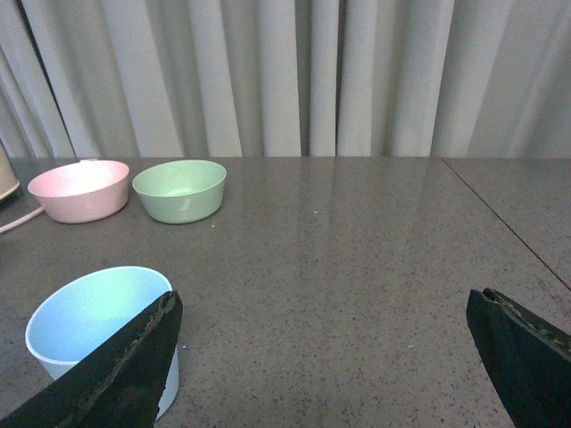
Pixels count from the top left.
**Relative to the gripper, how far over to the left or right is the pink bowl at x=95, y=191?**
About 239 millimetres to the left, I think.

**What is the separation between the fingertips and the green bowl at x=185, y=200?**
roughly 343 millimetres

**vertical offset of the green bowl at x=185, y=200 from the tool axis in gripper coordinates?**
It's 120 millimetres down.

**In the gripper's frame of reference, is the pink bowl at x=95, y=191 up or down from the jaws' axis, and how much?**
Go 116 millimetres down.

